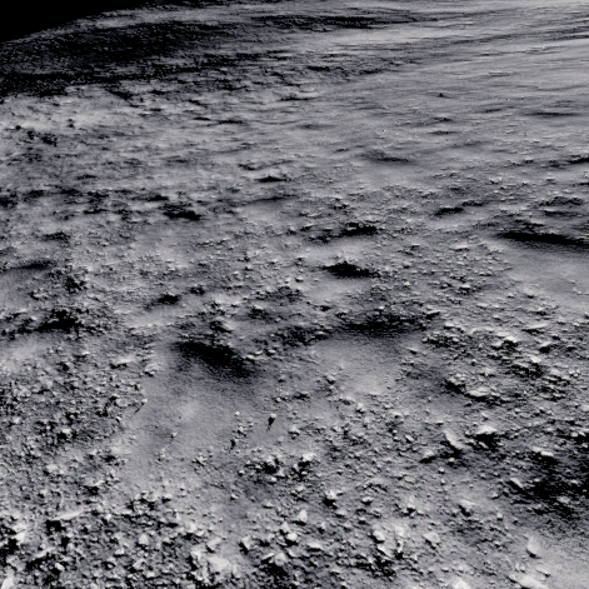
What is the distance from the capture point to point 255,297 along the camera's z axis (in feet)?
15.9

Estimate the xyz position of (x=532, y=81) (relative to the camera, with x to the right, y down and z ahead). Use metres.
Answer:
(7.10, -6.32, 11.46)

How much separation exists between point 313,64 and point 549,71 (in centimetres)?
1259

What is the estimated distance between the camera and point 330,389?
3444 mm

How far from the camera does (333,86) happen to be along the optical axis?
54.0 ft

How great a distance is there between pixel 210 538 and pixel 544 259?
427 cm

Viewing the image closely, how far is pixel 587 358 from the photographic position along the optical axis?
10.3 ft

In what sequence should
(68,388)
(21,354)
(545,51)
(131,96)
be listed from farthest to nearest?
(131,96)
(545,51)
(21,354)
(68,388)

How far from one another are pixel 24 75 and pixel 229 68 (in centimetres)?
1642

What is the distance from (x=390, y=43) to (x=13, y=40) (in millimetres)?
37402

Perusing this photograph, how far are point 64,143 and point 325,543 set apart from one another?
1718 cm

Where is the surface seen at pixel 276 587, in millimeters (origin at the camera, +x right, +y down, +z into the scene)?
(-94, 1700, 2326)

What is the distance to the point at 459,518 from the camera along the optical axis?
7.86 ft

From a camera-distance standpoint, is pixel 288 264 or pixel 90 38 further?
pixel 90 38

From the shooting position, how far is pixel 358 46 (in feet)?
80.6

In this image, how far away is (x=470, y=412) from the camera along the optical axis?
2972 millimetres

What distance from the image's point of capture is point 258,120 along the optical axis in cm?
1343

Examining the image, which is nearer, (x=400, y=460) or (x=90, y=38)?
(x=400, y=460)

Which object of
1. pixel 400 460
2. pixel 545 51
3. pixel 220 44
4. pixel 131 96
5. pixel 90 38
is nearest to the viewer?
pixel 400 460

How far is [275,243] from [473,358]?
3.37m

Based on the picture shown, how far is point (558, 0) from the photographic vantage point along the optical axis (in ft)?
118

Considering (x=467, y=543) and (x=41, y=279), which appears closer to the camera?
(x=467, y=543)

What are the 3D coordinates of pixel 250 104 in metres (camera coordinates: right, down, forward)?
(-1.68, -7.56, 16.15)
